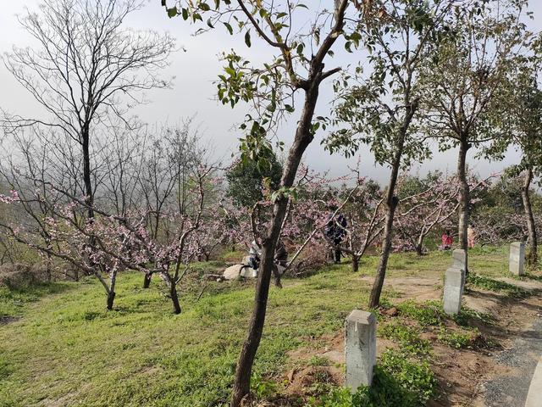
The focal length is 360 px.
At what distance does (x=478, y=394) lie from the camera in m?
4.62

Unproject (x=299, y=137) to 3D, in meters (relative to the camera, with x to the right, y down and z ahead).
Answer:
(0.29, -0.67, 3.73)

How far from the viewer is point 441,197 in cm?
1515

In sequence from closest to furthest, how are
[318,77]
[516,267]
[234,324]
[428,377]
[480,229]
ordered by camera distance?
[318,77]
[428,377]
[234,324]
[516,267]
[480,229]

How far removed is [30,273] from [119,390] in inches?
455

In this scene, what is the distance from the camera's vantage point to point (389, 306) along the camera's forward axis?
7223 mm

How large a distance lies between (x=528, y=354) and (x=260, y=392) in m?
4.57

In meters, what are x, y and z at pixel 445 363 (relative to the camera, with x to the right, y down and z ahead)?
(2.48, 2.28, 5.20)

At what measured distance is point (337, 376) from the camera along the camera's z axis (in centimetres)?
463

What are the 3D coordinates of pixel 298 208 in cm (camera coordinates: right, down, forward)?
(111, 19, 1468)

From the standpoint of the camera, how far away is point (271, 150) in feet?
10.3

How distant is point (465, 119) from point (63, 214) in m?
10.6

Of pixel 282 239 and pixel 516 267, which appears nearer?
pixel 516 267

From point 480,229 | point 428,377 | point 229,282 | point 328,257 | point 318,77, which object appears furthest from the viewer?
point 480,229

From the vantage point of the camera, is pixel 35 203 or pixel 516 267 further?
pixel 35 203

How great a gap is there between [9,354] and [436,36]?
33.6ft

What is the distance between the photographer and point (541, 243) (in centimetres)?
2009

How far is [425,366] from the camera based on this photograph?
4.89 meters

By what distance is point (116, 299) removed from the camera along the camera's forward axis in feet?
37.2

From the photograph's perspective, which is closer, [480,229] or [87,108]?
[87,108]

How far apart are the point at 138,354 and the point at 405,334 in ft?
15.0

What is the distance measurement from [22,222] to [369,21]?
68.8 feet

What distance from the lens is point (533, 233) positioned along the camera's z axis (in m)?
12.0
